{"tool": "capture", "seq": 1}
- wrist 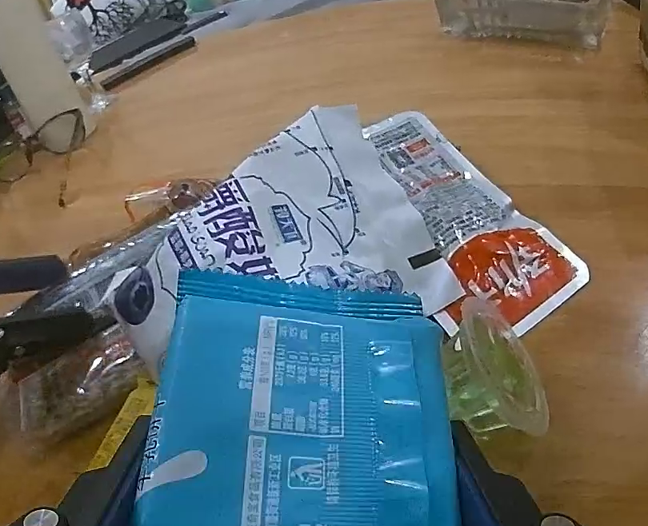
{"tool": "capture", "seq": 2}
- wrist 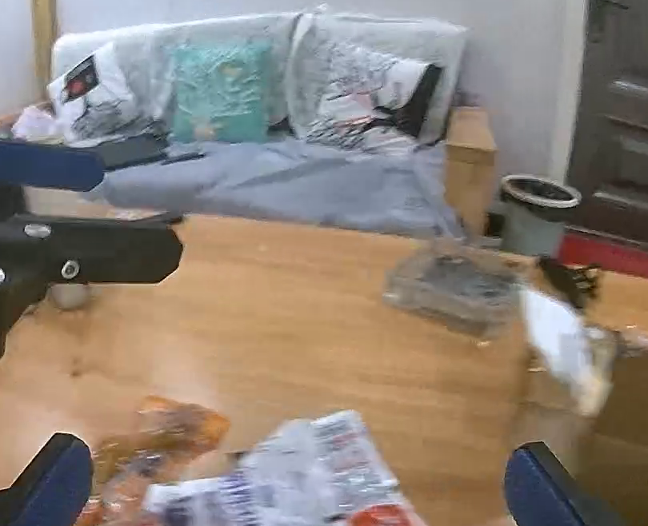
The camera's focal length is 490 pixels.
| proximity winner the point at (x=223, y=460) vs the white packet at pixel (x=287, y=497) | the white packet at pixel (x=287, y=497) |
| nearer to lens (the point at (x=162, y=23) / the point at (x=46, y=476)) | the point at (x=46, y=476) |
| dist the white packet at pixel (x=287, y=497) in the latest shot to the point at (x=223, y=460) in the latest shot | 3.6 inches |
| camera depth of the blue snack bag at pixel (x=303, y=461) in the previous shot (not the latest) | 3.6 inches |
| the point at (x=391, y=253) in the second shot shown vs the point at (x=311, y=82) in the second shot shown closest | the point at (x=391, y=253) in the second shot shown |
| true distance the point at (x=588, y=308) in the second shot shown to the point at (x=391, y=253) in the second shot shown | 11.4 inches |
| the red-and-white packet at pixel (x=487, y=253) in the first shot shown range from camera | 7.3 inches |
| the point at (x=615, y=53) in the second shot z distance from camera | 63.8 inches |
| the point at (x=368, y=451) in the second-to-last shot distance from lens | 3.7 inches |
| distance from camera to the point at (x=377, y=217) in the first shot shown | 7.3 inches |
